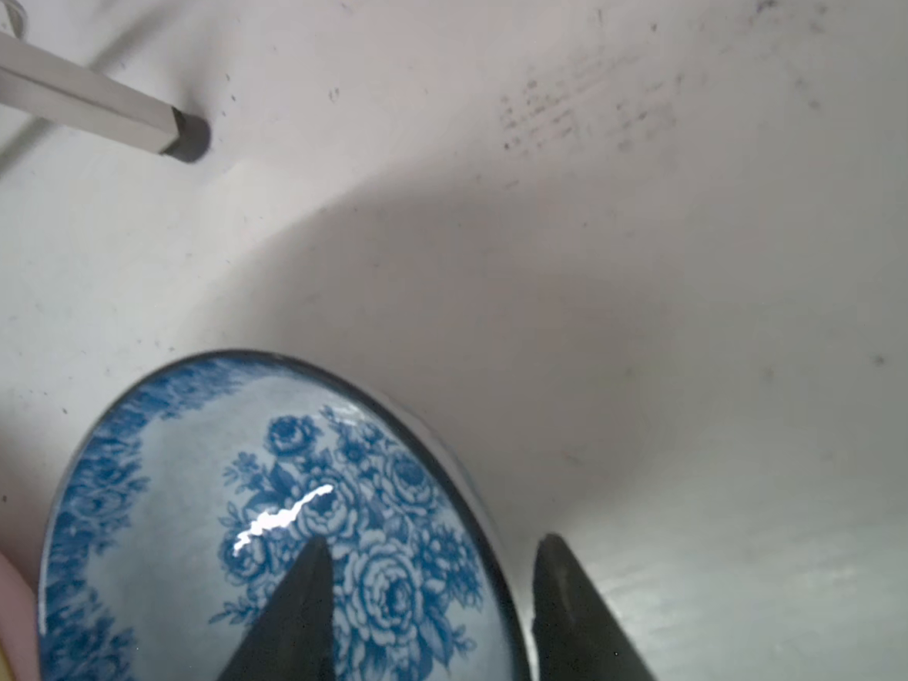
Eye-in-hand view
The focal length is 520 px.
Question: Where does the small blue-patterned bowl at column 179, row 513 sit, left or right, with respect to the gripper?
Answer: left

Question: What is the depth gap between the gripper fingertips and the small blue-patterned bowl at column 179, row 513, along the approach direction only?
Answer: approximately 3.6 cm

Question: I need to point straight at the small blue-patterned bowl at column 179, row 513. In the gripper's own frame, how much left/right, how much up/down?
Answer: left: 6.8 cm; down: 3.1 cm

